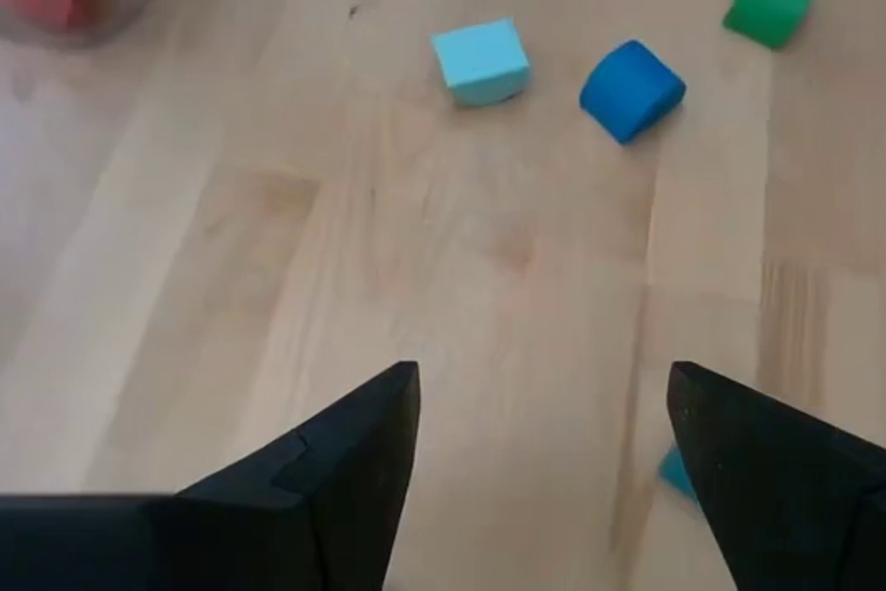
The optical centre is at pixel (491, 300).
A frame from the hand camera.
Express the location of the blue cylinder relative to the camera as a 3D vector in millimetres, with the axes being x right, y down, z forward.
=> 59, -87, 218
